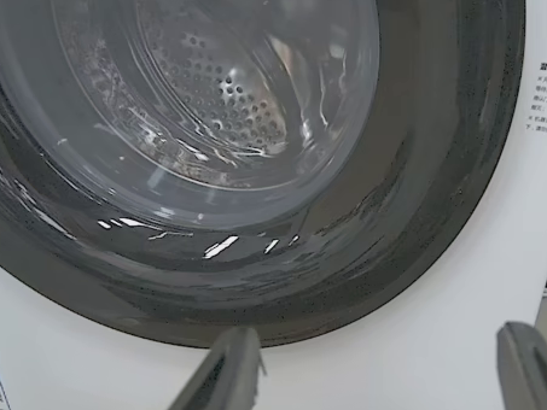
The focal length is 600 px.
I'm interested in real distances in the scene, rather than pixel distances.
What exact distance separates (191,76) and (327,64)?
0.120 metres

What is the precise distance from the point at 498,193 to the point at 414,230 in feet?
0.236

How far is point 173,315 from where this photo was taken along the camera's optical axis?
56.2 cm

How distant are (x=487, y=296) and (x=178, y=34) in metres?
0.339

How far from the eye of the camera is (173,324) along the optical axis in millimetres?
564

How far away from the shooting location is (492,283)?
1.624 feet

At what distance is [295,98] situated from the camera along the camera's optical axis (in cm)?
51.9

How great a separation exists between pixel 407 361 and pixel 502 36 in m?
0.303

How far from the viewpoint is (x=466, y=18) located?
40.5cm

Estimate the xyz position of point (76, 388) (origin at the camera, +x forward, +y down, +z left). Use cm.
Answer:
(67.9, 20.3, 21.4)

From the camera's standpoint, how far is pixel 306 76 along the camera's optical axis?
50.8 centimetres

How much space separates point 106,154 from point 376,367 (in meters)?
0.313

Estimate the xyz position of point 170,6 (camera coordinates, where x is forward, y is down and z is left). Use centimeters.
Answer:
(52.1, -15.6, 7.8)

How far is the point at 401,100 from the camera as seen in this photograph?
44.7cm

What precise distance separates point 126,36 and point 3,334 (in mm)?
343

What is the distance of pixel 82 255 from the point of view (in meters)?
0.567

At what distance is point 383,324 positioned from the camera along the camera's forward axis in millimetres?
541

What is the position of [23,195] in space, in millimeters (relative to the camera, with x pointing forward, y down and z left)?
(564, -5, 213)
